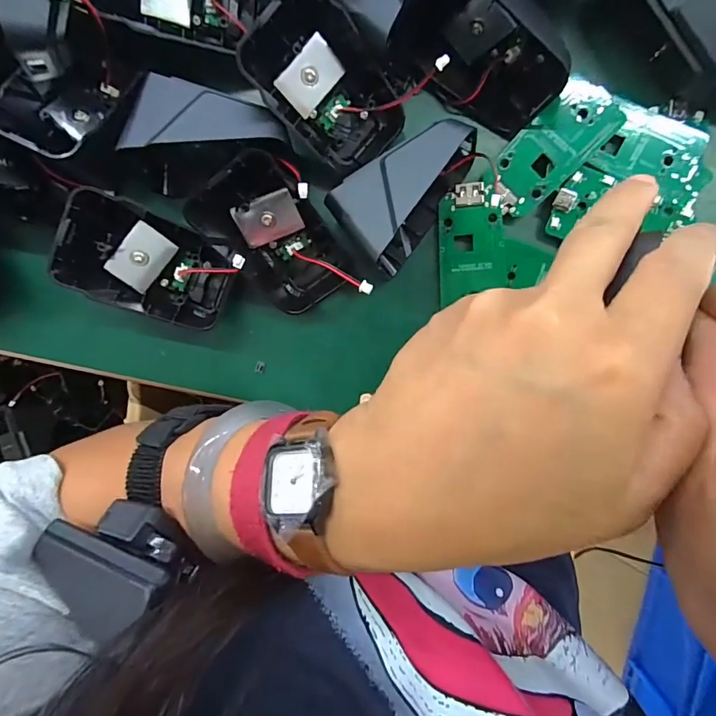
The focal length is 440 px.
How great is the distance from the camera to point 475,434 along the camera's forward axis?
11.5 cm

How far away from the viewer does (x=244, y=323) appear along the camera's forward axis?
0.22 metres

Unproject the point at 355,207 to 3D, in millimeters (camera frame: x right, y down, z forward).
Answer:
(-1, -63, 180)

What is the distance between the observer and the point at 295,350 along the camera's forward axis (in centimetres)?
22.3

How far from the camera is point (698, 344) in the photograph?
0.432 feet

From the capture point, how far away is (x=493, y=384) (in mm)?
113

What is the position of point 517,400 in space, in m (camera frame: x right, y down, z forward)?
(0.040, 0.010, 0.109)

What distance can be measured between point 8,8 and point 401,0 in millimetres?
134

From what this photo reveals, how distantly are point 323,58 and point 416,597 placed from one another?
0.760 ft

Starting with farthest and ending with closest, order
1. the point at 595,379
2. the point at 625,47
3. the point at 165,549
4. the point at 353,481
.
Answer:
1. the point at 625,47
2. the point at 165,549
3. the point at 353,481
4. the point at 595,379

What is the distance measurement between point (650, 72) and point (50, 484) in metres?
0.33

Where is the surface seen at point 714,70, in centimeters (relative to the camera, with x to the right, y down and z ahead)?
(14.3, -11.5, 16.7)

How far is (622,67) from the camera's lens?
198 millimetres

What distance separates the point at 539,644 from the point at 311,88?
0.954 feet

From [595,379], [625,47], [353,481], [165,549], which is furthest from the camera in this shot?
[625,47]

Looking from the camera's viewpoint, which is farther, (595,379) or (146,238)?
(146,238)

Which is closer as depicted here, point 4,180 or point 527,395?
point 527,395

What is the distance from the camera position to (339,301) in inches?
8.58

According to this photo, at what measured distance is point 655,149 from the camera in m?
0.19

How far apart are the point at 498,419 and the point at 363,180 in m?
0.12

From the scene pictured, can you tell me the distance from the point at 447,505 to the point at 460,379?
35 mm

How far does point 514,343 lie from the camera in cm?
11.0

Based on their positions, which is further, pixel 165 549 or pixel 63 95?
pixel 63 95
